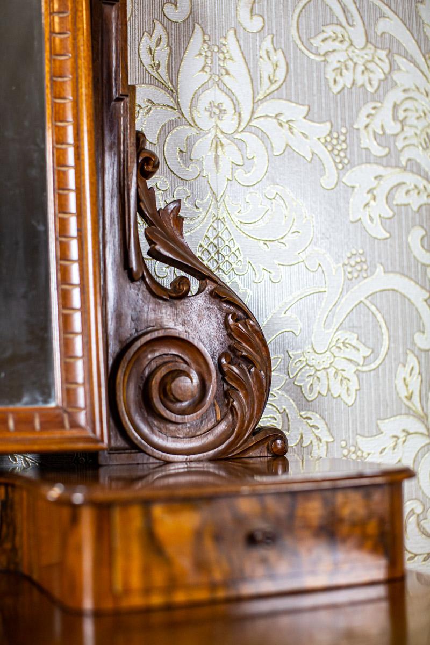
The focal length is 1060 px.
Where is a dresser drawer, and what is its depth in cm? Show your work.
Location: (252, 544)
Edges: (113, 557), (399, 528)
Apparent span = √((399 - 113)² + (557 - 528)²) = 287 px
True span ≈ 20.5 cm
Depth = focal length · true span / apparent span = 1060 · 20.5 / 287 = 75.7 cm
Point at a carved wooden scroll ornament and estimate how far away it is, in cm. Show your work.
Location: (190, 354)
Edges: (138, 132), (216, 457)
Apparent span = √((216 - 138)² + (457 - 132)²) = 334 px
True span ≈ 29.1 cm
Depth = focal length · true span / apparent span = 1060 · 29.1 / 334 = 92.4 cm
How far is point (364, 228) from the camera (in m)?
1.07
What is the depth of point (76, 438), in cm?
86.2
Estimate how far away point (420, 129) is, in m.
1.10
